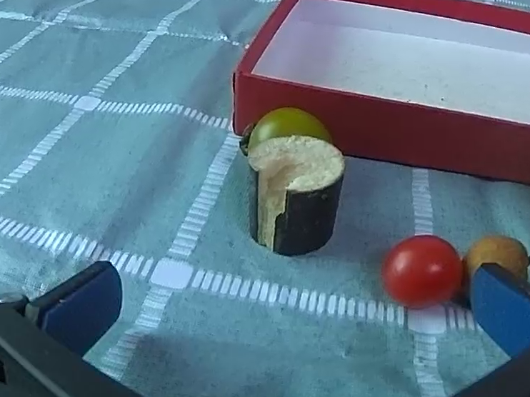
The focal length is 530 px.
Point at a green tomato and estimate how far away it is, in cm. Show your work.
Pixel: (288, 126)
Endpoints: (250, 130), (322, 123)
Size in the image = sqrt((322 - 250)^2 + (130 - 123)^2) = 72 px
Real size ≈ 3.0 cm
Distance from the camera = focal length * real size / size in the image = 530 * 3.0 / 72 = 22.1 cm
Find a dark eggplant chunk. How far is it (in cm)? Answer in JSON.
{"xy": [296, 196], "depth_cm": 18.1}
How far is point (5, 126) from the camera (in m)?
0.25
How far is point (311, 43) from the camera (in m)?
0.37
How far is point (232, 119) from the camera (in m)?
0.28
